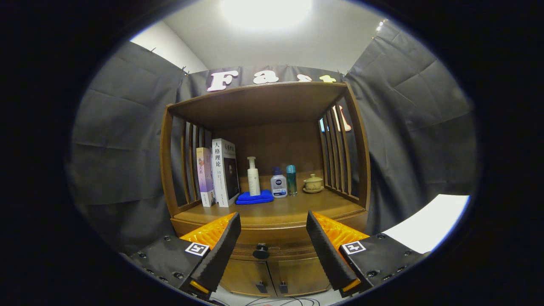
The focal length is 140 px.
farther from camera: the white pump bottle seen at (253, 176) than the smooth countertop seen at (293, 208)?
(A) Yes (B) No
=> A
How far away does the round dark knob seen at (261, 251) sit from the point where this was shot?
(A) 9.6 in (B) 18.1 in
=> A
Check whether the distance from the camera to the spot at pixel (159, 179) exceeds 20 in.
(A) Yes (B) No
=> A
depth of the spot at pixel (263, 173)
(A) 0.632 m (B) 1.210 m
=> A
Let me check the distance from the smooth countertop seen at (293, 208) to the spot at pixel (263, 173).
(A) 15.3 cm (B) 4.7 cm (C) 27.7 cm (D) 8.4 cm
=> C
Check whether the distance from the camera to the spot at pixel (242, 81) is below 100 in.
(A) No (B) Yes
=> B
